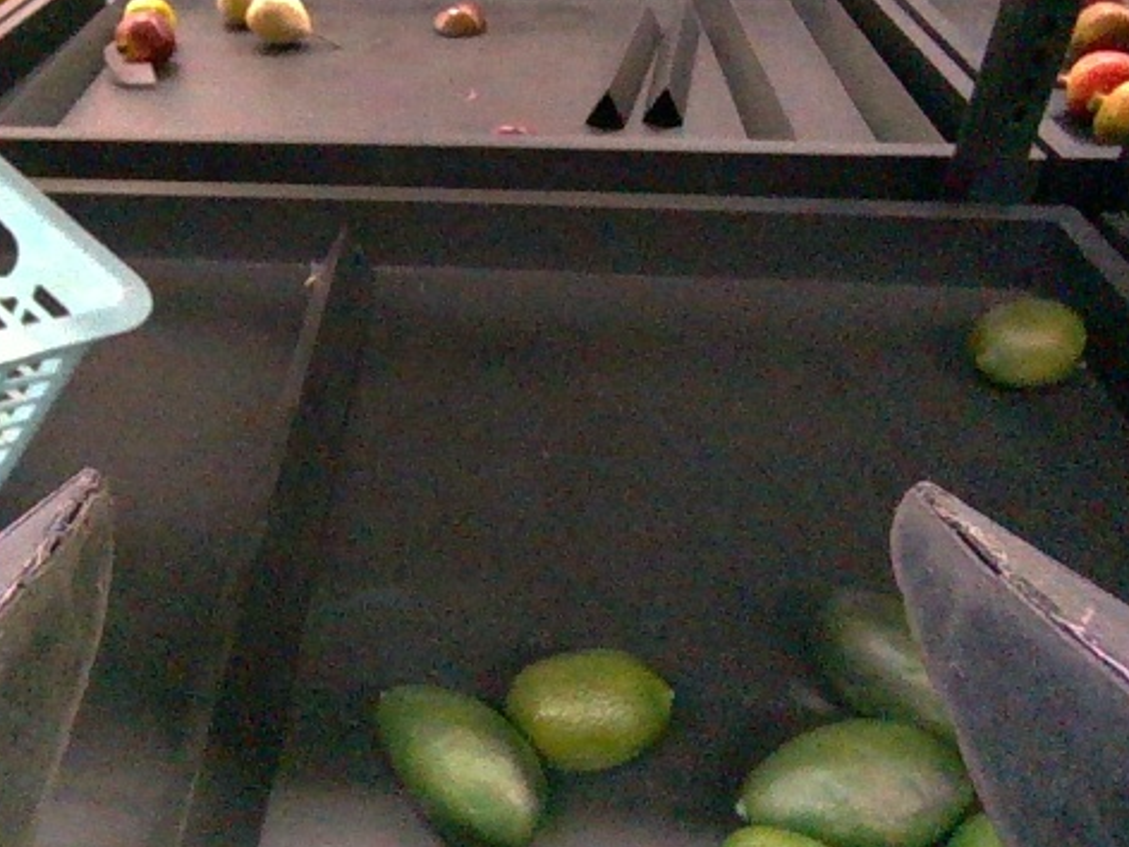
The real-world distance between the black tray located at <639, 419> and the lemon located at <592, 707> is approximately 279mm.
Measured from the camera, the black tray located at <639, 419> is 714mm away.
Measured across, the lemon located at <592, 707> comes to 68mm.
